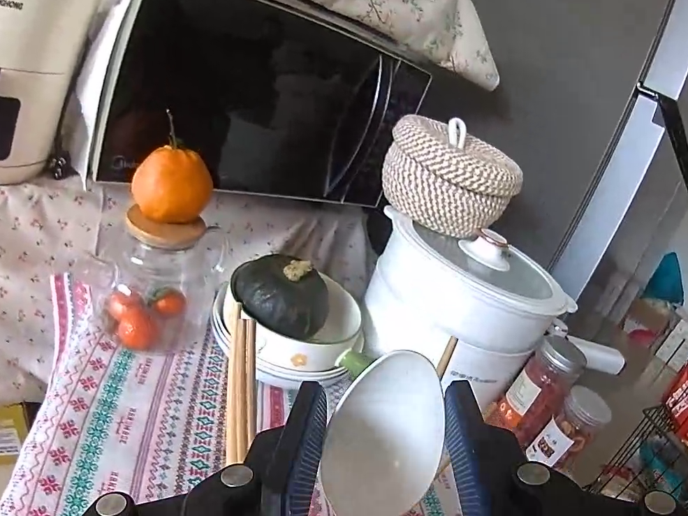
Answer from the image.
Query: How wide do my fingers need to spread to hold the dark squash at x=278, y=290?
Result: About 0.106 m
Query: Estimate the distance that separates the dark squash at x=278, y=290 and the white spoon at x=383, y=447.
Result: About 0.314 m
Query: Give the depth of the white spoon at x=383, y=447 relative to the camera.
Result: About 0.124 m
